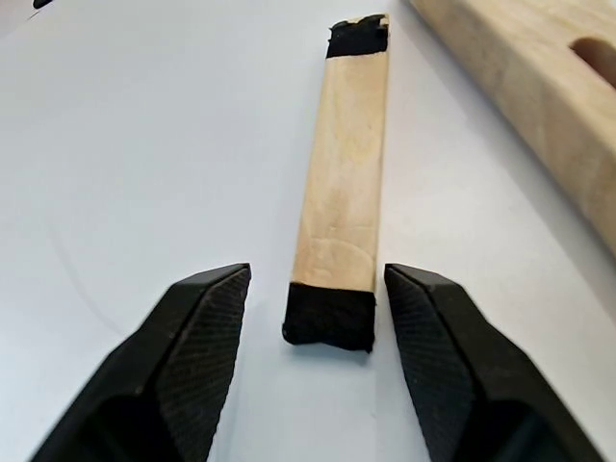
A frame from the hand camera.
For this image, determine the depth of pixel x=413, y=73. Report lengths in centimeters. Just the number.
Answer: 13.9
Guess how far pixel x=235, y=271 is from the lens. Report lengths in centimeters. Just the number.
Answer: 8.8
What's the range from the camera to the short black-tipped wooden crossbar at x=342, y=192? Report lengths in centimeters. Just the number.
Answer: 10.3
